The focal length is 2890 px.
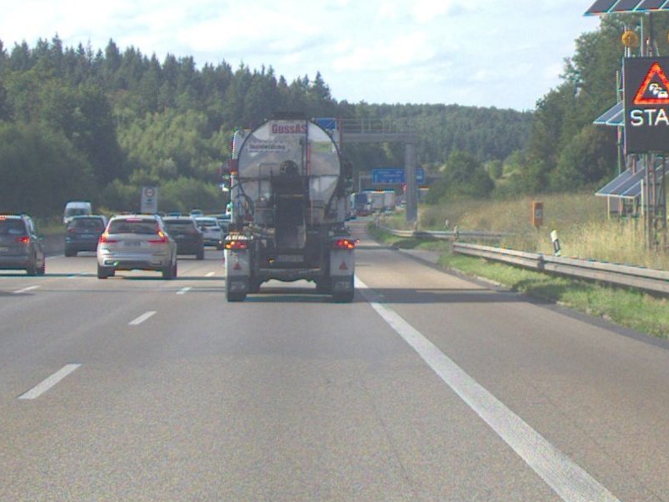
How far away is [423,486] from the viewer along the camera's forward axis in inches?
691

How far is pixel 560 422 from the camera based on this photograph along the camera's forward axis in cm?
2301

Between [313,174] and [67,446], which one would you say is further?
[313,174]

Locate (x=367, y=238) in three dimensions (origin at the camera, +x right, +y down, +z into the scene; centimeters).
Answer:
(63, -24, 5535)

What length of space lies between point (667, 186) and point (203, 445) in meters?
43.0

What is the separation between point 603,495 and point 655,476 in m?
1.44

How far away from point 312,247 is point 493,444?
33019 millimetres

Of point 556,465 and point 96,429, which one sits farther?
point 96,429

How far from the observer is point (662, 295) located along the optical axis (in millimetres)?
49993

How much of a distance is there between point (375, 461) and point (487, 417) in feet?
14.9

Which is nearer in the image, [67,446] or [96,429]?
[67,446]

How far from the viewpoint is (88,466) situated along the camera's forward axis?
18.7m

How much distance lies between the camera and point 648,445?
20724mm

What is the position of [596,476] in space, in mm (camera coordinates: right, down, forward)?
(1653, 1411, 18278)

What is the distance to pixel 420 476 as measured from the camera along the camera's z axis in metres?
18.3

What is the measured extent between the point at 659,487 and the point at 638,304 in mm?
29939

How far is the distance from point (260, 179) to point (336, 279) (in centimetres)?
236

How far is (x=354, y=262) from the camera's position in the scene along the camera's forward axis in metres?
53.9

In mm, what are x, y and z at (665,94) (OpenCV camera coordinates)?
(7074, -3333, 61925)

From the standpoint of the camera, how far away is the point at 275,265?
57830mm

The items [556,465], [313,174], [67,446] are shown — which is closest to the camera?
[556,465]

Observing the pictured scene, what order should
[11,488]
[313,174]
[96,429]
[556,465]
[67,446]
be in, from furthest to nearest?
[313,174] > [96,429] > [67,446] > [556,465] > [11,488]

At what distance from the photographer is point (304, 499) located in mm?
16606
